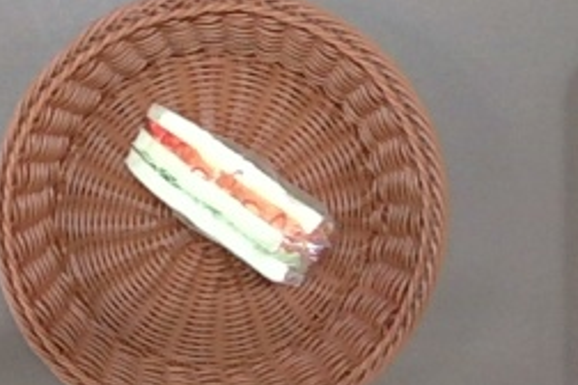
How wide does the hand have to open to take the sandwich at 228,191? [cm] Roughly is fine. 5 cm.
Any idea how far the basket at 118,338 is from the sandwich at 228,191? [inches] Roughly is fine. 6 in.
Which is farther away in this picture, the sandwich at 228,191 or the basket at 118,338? The basket.
